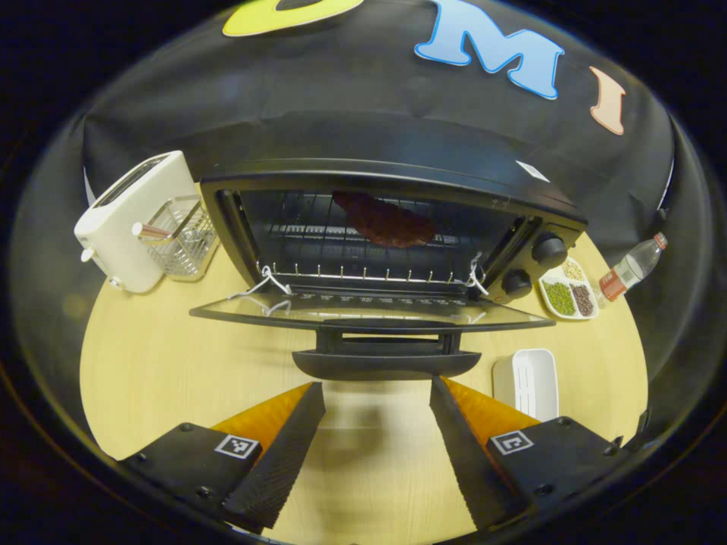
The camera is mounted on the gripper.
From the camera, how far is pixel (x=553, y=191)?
About 16.6 centimetres.
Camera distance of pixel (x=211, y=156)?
About 42.3 centimetres.
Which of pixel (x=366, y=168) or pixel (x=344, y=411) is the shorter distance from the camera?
Pixel (x=366, y=168).
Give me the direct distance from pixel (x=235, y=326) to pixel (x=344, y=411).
About 16.2 centimetres.
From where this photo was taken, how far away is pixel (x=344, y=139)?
About 18.7 centimetres.
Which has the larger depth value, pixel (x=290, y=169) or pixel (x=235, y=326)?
Pixel (x=235, y=326).
